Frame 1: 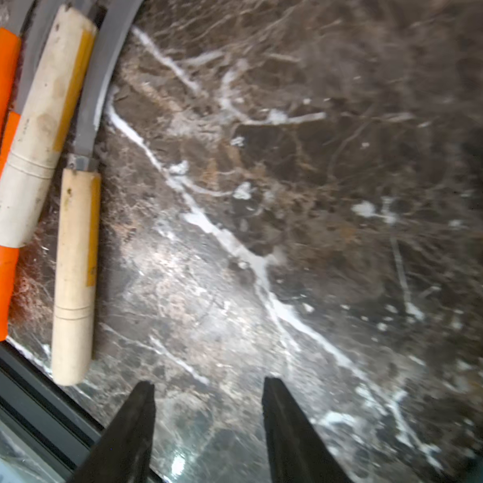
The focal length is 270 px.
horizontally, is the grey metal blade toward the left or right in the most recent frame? Left
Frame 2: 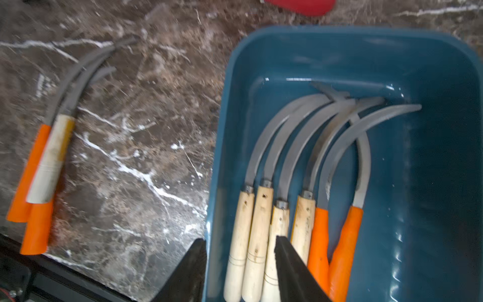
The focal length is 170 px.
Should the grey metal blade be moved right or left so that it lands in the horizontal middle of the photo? Left
